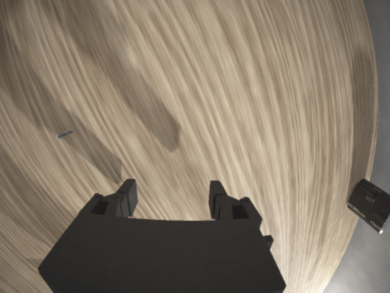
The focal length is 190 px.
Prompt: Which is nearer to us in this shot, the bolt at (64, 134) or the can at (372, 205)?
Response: I'd say the bolt.

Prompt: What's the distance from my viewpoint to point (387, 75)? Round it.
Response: It's roughly 20 cm from the lens.

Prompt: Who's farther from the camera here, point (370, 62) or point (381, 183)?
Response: point (381, 183)

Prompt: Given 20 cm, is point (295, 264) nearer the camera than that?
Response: no

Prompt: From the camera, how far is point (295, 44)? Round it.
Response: 16 cm, roughly.

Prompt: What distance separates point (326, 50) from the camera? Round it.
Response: 17 cm.

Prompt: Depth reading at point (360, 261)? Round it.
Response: I'd estimate 40 cm.

